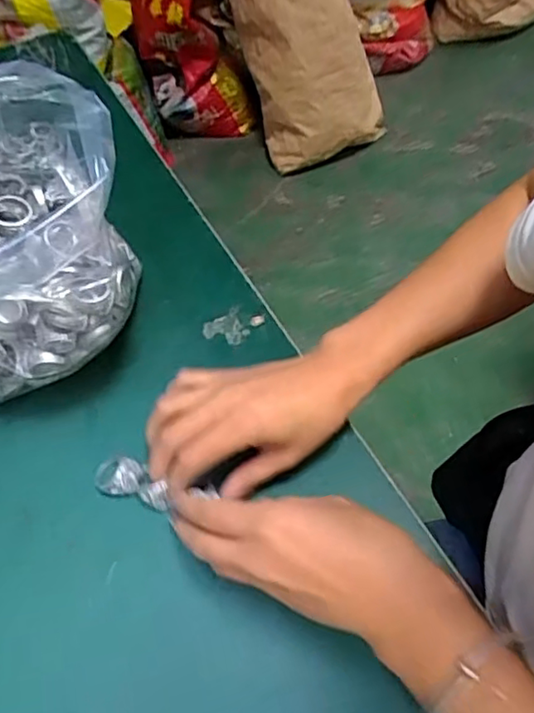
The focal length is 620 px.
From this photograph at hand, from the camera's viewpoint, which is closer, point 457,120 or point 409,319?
point 409,319

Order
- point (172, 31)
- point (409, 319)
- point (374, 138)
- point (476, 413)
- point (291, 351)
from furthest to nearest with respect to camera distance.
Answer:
point (374, 138) → point (172, 31) → point (476, 413) → point (291, 351) → point (409, 319)

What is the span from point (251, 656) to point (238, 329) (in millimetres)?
227

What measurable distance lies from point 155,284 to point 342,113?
130.4 centimetres

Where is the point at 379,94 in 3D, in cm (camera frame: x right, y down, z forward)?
(32.4, -74.6, 177.0)

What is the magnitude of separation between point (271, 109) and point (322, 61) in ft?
0.580

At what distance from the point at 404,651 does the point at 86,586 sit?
0.661 ft

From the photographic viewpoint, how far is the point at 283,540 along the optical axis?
29.2cm

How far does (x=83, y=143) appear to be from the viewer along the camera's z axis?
0.367 metres

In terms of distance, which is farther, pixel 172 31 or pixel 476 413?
pixel 172 31

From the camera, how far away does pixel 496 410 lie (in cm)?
121.4

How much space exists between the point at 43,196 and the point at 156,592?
0.261 m

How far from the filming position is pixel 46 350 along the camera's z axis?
1.279ft

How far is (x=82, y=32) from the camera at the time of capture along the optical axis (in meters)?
1.459

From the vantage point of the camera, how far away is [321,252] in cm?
153.7

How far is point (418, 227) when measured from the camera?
1602 mm

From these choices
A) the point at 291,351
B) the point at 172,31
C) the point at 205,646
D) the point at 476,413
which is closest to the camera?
the point at 205,646

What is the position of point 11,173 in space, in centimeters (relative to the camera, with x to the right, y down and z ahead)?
(-22.8, -16.4, 58.1)

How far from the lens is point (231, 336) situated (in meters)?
0.467

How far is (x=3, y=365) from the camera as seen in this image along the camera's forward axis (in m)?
0.401

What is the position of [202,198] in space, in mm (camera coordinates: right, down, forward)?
(-161, -402, 1616)

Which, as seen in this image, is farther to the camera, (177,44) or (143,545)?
(177,44)

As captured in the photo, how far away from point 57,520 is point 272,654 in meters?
0.158
